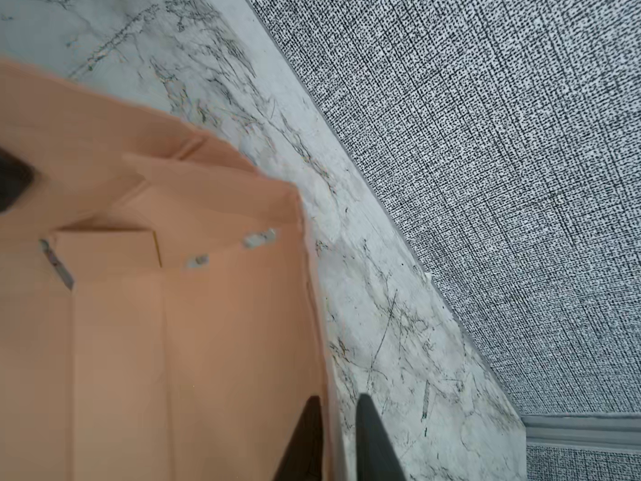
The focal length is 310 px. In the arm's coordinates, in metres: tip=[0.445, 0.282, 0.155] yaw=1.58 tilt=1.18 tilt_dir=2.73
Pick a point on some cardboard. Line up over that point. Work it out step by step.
Cardboard: pixel (107, 355)
Spot straight below the gripper: (184, 424)
Error right in the picture ~ -0.047 m
Error up in the picture ~ 0.029 m
Picture right, in the arm's axes = (cos(yaw), sin(yaw)) = (cos(1.58), sin(1.58)) = (-0.009, 1.000)
Picture up, in the arm's axes = (-sin(yaw), cos(yaw)) = (-1.000, -0.009)
Move = error right * picture right + error up * picture up = -0.047 * (-0.009, 1.000) + 0.029 * (-1.000, -0.009) = (-0.029, -0.047) m
Target = tip + move = (0.445, 0.282) + (-0.029, -0.047) = (0.416, 0.235) m
Distance to move = sqrt((-0.029)**2 + (-0.047)**2) = 0.055 m
Lined up to begin with (within 0.02 m)? 0.055 >= 0.02, so no
